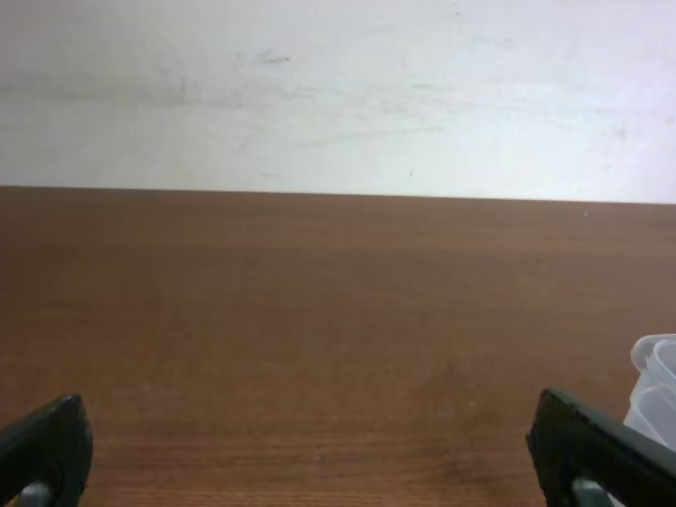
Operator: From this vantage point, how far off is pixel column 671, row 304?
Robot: approx. 45.5 cm
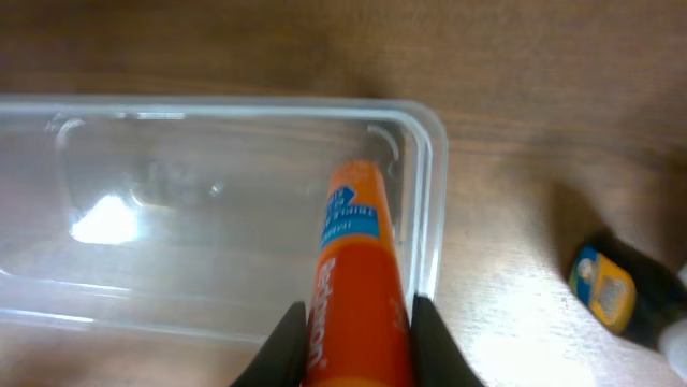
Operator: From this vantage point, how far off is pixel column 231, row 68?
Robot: approx. 26.0 cm
